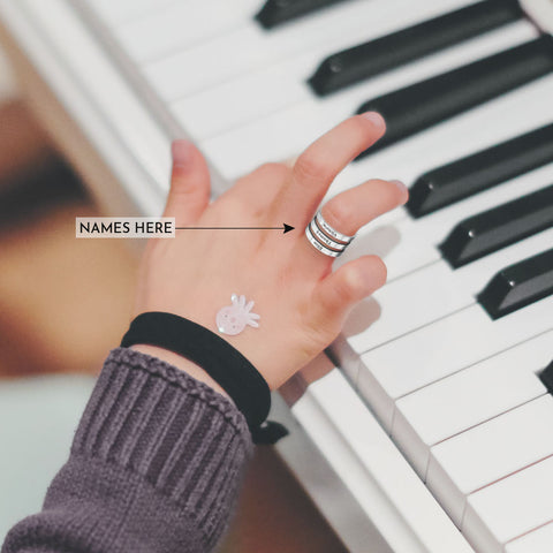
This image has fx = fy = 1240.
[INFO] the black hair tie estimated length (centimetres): 7
